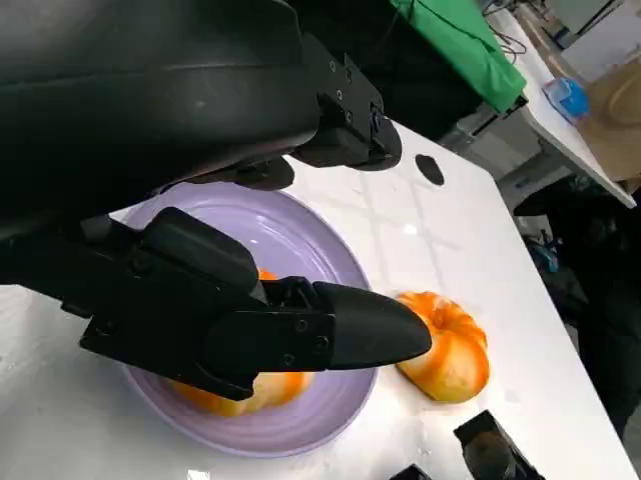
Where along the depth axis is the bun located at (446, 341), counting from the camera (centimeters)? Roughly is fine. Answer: 32 centimeters.
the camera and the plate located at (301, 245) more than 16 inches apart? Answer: Nope.
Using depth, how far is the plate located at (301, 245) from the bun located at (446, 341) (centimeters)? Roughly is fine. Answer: 14 centimeters.
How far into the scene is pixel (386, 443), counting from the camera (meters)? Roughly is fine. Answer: 0.29 meters.
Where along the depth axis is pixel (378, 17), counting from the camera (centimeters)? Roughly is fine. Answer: 68 centimeters.
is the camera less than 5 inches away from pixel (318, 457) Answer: Nope.
